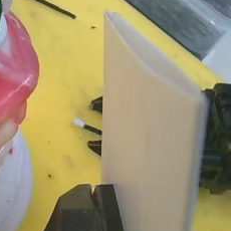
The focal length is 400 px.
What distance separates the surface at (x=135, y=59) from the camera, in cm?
7.1cm
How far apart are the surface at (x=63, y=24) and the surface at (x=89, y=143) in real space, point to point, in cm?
12.8cm
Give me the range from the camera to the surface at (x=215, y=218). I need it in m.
0.209m
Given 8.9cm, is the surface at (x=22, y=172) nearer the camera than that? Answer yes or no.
no
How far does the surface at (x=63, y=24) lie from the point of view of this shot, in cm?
30.4cm
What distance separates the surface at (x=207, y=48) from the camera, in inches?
17.3in
